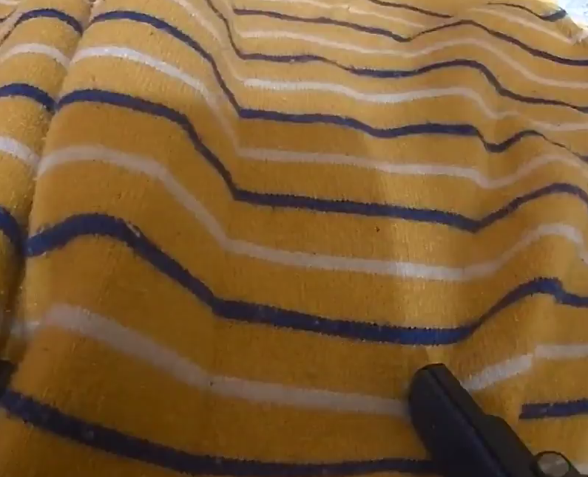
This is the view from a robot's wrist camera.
camera-to-point (342,345) distance: 121 millimetres
point (112,469) depth (from camera): 81 millimetres
3D dist point (385,295) to point (9,429): 104 millimetres
point (231,385) depth value: 109 millimetres
which nearer point (393,379) or point (446,38): point (393,379)
depth of point (9,429): 71 millimetres
camera-to-point (385,295) distance: 131 millimetres
